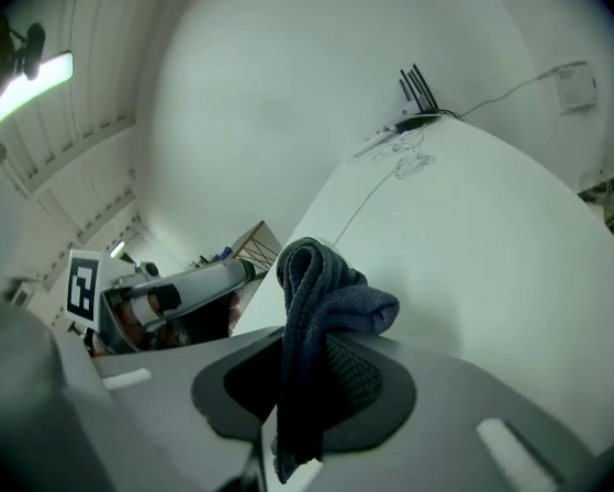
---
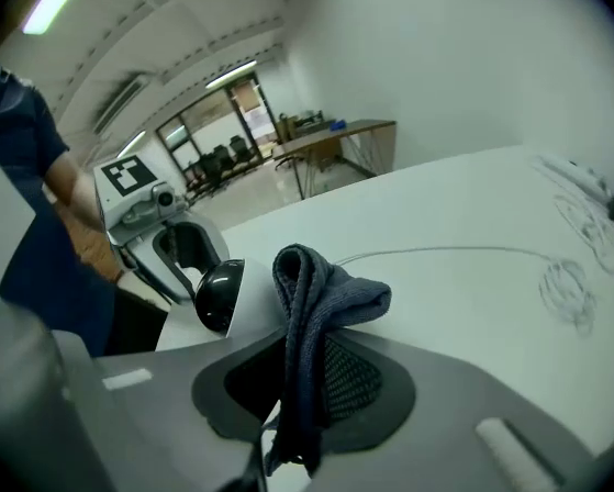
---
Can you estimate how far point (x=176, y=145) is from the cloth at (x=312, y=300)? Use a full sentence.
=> A string stretched from the cloth at (x=312, y=300) to point (x=176, y=145) would measure 585.8 cm.
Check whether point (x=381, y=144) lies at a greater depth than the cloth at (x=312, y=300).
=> yes
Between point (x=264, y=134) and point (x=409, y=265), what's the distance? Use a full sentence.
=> As the crow flies, point (x=264, y=134) to point (x=409, y=265) is 504.3 cm.
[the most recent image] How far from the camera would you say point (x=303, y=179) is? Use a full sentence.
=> The scene depth at point (x=303, y=179) is 248.0 cm.
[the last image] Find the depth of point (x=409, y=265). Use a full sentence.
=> The camera sees point (x=409, y=265) at a depth of 18.5 cm.
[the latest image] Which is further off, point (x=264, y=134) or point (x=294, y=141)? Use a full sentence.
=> Between point (x=264, y=134) and point (x=294, y=141), the more distant from the lens is point (x=264, y=134).
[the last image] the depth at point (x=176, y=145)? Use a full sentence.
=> The z-distance from the camera to point (x=176, y=145) is 357.5 cm.
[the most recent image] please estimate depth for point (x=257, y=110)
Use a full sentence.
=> Point (x=257, y=110) is at a depth of 357.2 cm.
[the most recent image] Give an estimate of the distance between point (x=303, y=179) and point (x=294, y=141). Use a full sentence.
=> Point (x=303, y=179) and point (x=294, y=141) are 107.8 cm apart.
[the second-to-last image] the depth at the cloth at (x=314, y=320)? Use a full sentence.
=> As far as I can tell, the cloth at (x=314, y=320) is 8.7 cm from the camera.
